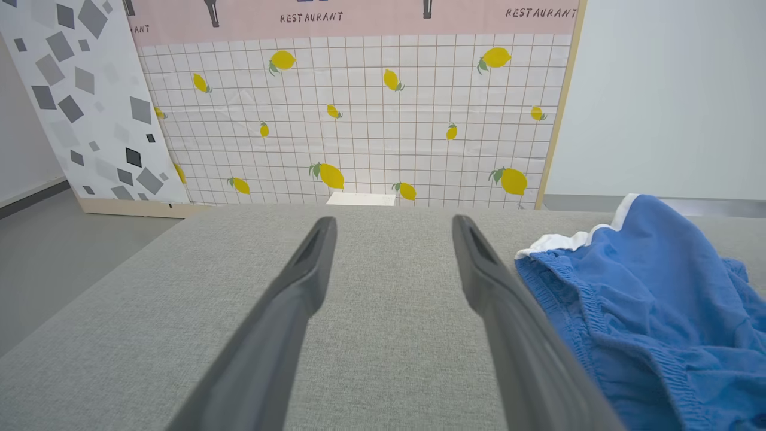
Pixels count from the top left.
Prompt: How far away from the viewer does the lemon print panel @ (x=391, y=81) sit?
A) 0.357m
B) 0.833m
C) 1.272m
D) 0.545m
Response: B) 0.833m

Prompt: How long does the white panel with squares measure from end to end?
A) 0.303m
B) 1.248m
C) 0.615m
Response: B) 1.248m

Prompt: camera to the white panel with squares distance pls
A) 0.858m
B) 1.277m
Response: A) 0.858m

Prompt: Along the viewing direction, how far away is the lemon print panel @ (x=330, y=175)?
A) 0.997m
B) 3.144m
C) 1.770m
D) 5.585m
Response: A) 0.997m

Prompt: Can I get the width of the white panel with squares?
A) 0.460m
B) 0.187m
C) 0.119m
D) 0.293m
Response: A) 0.460m

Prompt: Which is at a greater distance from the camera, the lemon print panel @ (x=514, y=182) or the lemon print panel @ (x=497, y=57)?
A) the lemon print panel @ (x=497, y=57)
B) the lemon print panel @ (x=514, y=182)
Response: B) the lemon print panel @ (x=514, y=182)

